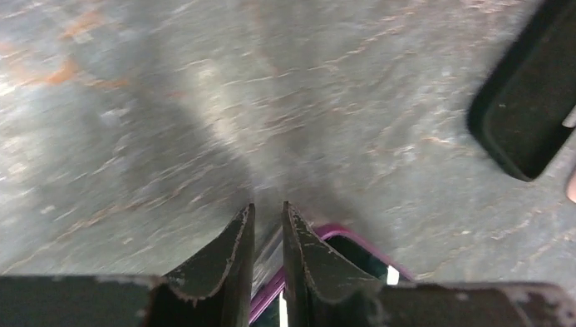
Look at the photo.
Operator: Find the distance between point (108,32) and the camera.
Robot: 4.3 in
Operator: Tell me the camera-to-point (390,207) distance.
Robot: 7.4 in
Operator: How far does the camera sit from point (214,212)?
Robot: 5.7 in
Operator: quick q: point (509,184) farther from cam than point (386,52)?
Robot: yes
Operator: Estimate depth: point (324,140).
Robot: 6.2 in
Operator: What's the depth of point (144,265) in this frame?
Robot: 5.5 in
